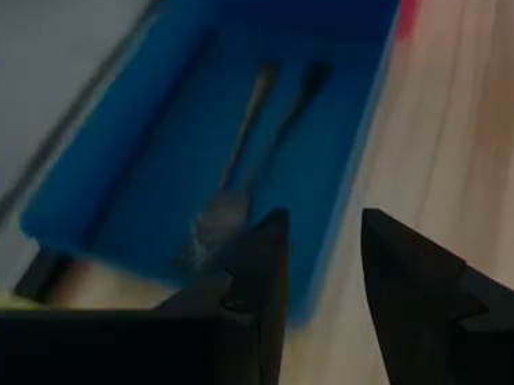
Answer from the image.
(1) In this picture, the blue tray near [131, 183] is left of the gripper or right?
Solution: left
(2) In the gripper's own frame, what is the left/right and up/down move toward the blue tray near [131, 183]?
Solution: 13.7 centimeters to the left and 8.2 centimeters down
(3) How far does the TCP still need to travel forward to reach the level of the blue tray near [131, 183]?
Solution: 21.8 centimeters
